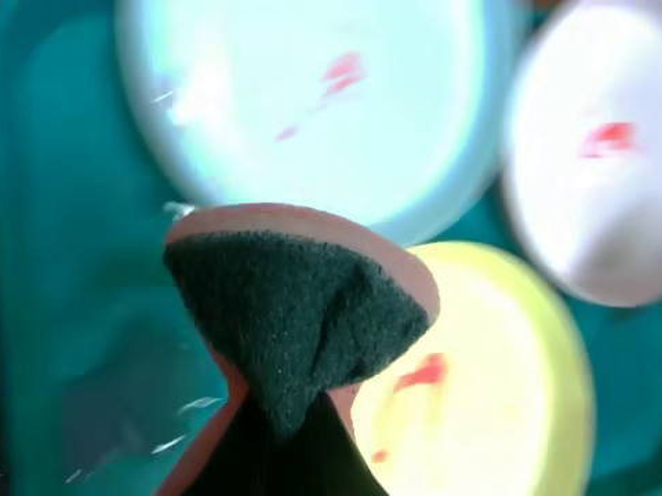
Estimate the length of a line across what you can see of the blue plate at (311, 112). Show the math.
Physical span ≈ 17.5 cm
Edges: (137, 122), (499, 122)
Span in the image = 499 − 137 = 362 px
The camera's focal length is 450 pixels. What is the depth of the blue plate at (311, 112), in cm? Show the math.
Distance = focal length × physical span ÷ span in the image = 450 × 17.5 ÷ 362 = 21.8 cm
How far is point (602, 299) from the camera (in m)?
0.26
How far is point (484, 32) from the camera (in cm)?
22.1
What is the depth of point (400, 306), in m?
0.08
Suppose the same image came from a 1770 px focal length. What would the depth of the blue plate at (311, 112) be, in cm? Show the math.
Distance = focal length × physical span ÷ span in the image = 1770 × 17.5 ÷ 362 = 85.6 cm
